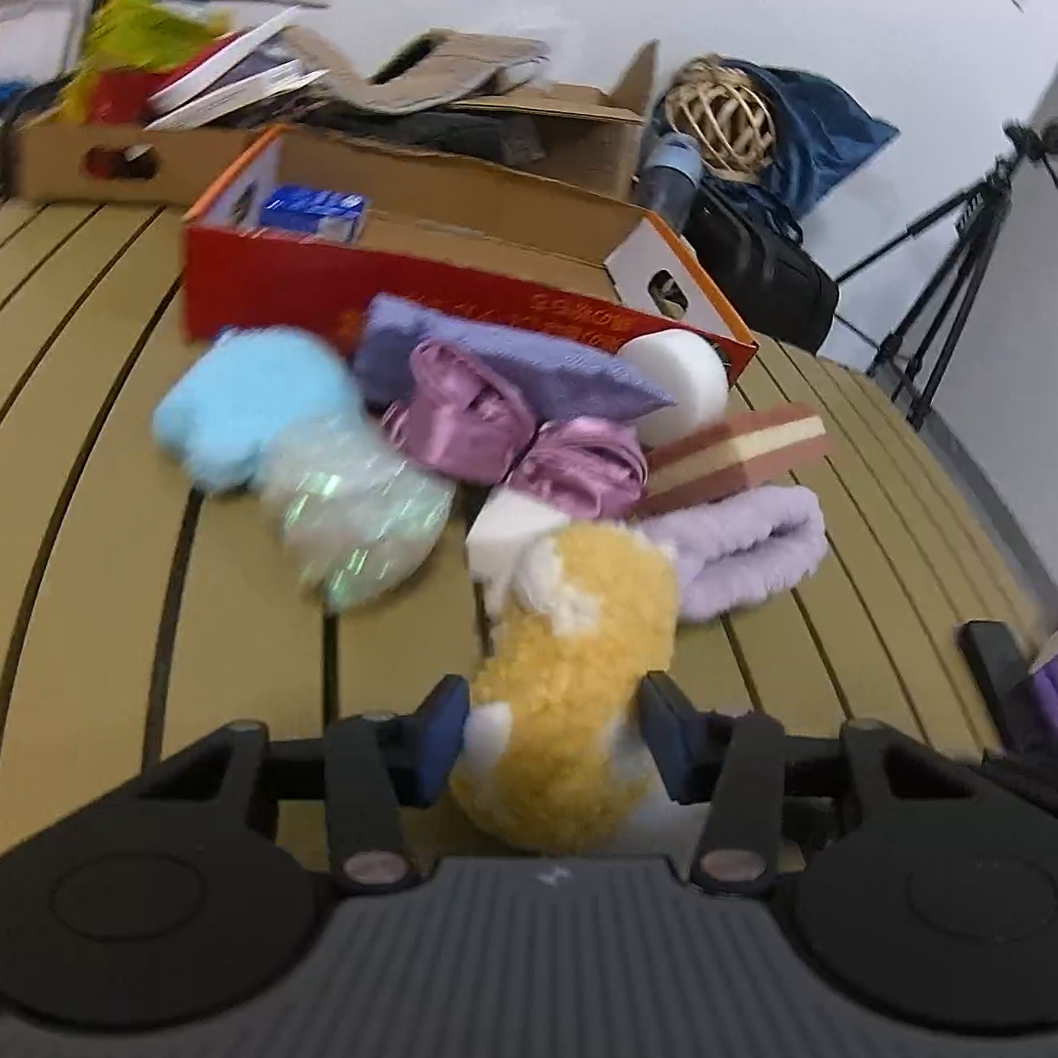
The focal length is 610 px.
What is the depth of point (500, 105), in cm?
47.2
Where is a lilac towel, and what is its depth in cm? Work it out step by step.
Location: (740, 549)
Edge pixels: (724, 499), (755, 603)
Span in the image = sqrt((755 - 724)^2 + (603 - 499)^2) = 109 px
Physical span: about 4.4 cm
Distance = focal length * physical span / span in the image = 610 * 4.4 / 109 = 24.6 cm
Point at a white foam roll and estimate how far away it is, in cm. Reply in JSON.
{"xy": [676, 361], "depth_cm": 28.0}
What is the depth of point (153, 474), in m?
0.207
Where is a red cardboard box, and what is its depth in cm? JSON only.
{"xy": [454, 235], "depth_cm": 44.6}
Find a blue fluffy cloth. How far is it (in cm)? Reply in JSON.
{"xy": [258, 383], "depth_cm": 21.1}
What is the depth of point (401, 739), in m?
0.100
